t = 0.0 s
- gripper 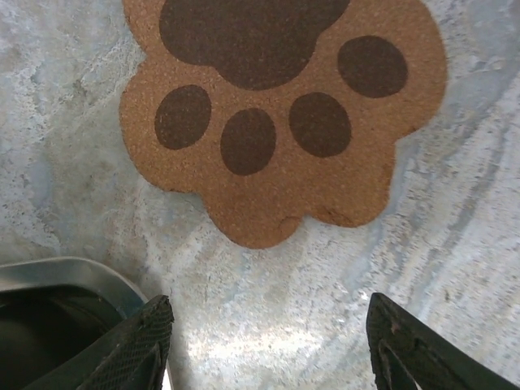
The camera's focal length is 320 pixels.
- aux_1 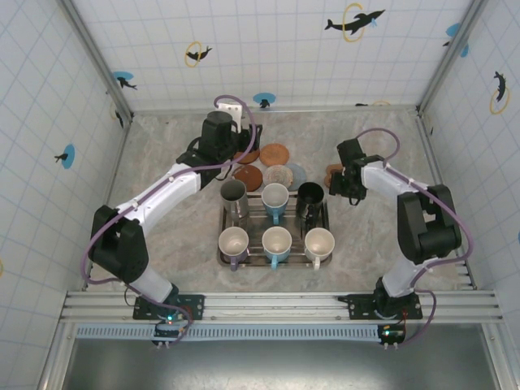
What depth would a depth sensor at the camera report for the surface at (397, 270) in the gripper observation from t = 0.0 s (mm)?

Roughly 125 millimeters

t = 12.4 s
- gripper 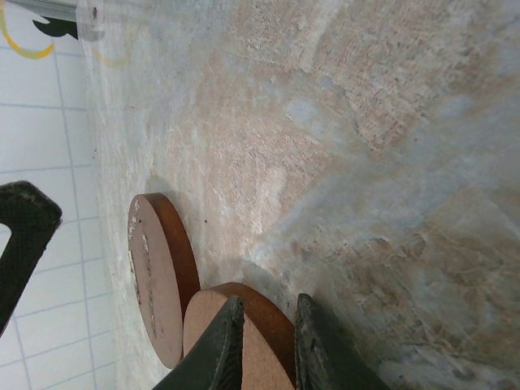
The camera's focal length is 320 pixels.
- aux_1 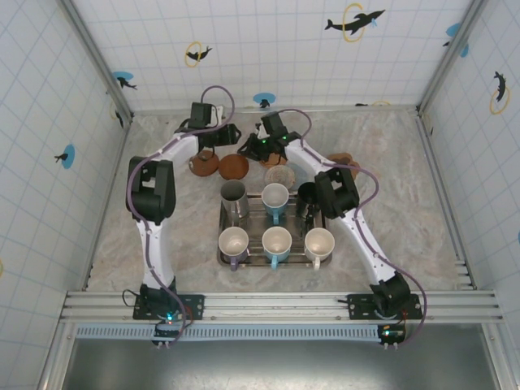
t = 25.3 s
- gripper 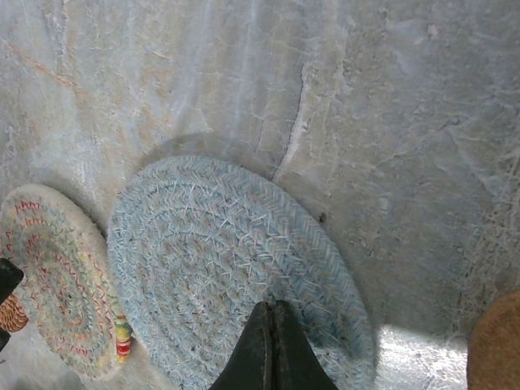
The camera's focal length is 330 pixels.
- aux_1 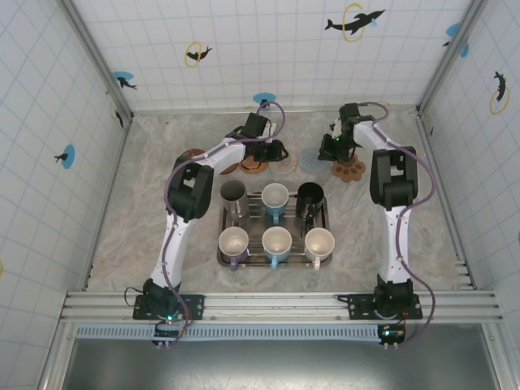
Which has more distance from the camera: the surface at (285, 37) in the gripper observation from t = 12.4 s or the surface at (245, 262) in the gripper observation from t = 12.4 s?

The surface at (245, 262) in the gripper observation from t = 12.4 s

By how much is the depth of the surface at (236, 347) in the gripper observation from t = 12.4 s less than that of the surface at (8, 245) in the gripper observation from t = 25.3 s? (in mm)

110 millimeters

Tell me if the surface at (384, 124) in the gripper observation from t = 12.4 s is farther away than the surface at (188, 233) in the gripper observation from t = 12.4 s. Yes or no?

No

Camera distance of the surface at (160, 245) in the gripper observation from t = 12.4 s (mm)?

Roughly 176 millimeters

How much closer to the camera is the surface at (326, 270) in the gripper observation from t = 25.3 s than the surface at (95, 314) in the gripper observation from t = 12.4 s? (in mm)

451 millimeters

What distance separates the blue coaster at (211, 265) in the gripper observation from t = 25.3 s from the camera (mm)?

Roughly 104 millimeters

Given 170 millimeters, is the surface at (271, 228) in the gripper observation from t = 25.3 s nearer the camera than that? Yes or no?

Yes

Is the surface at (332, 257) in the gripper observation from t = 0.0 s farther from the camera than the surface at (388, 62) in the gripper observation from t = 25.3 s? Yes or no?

Yes

